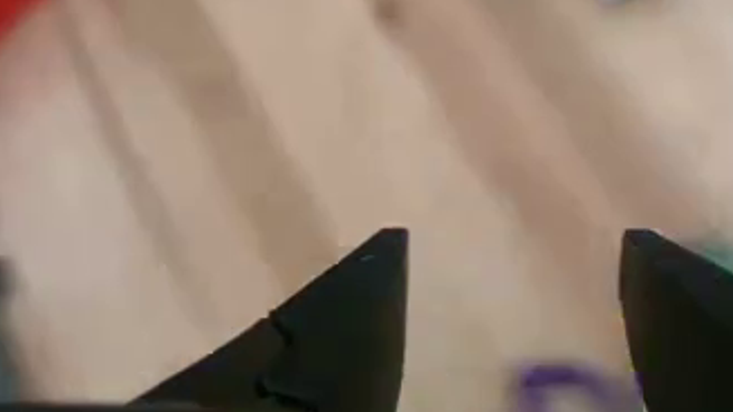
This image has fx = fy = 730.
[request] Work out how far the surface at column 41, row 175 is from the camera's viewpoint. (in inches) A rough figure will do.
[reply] roughly 20 in
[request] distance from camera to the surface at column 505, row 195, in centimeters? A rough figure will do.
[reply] roughly 37 cm
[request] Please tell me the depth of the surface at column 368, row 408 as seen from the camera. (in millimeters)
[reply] roughly 83 mm
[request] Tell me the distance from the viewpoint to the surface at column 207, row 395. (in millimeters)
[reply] roughly 64 mm
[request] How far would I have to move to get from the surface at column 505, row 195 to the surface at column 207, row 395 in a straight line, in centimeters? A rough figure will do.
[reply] roughly 31 cm
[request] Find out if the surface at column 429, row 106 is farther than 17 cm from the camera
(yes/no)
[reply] yes
